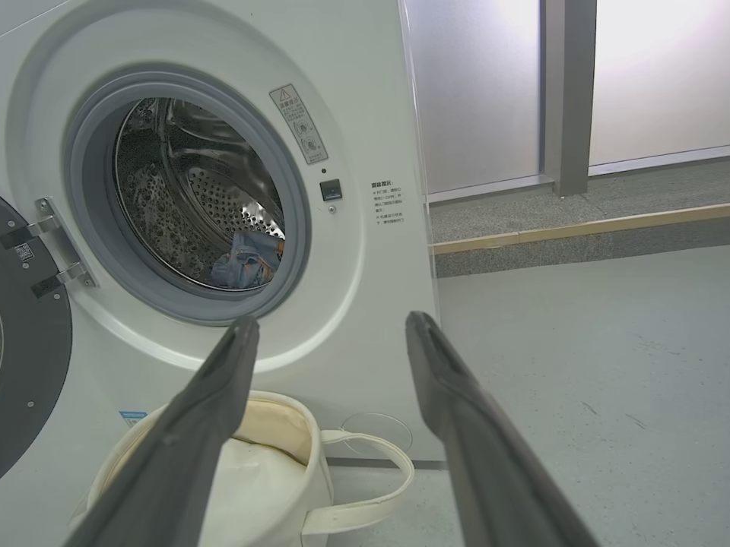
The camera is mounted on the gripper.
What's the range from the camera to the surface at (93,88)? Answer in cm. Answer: About 38.8 centimetres
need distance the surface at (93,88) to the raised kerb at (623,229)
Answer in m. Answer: About 1.179 metres
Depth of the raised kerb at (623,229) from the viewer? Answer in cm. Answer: About 102.9 centimetres
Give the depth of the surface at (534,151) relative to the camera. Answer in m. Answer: About 1.208 metres
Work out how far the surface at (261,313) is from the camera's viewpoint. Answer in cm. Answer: About 50.8 centimetres
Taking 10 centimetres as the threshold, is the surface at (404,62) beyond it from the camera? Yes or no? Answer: Yes
